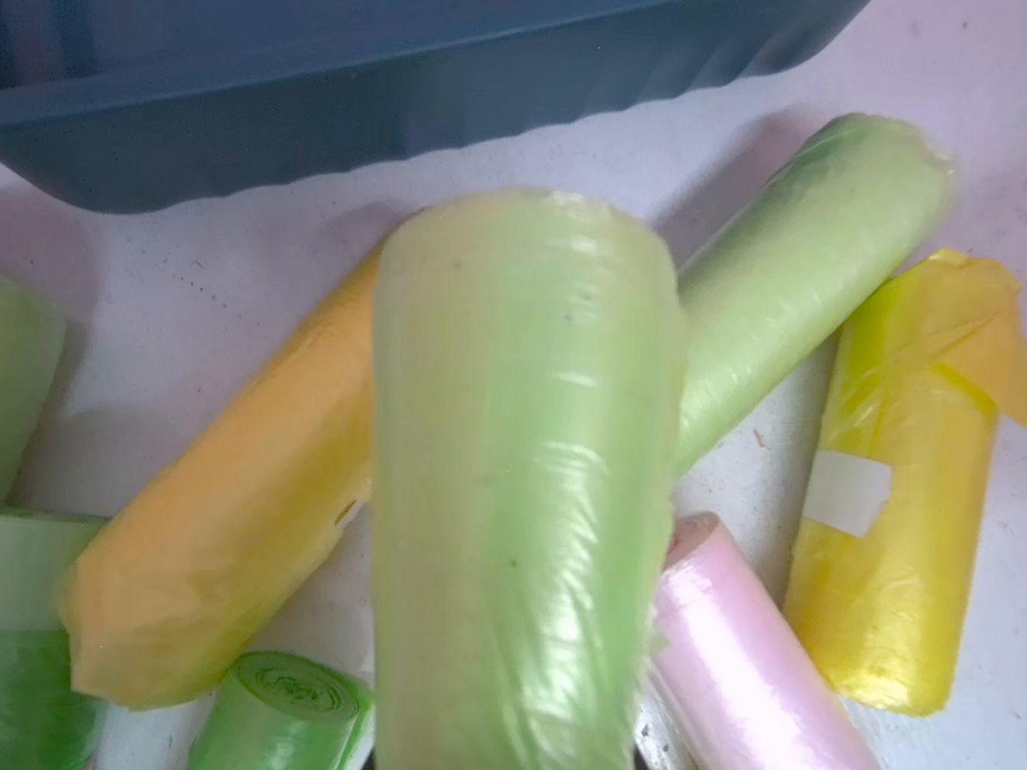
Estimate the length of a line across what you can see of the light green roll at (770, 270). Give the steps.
Real size ≈ 4.9 cm
Endpoints: (726, 226), (831, 333)
Apparent size = √((831 − 726)² + (333 − 226)²) = 150 px
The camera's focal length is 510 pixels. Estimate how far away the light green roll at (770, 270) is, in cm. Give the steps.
Depth = focal length × real size ÷ apparent size = 510 × 4.9 ÷ 150 = 16.7 cm
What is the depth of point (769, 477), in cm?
20.2
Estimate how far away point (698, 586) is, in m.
0.153
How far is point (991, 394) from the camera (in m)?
0.163
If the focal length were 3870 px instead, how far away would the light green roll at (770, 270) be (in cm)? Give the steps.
Depth = focal length × real size ÷ apparent size = 3870 × 4.9 ÷ 150 = 126.4 cm
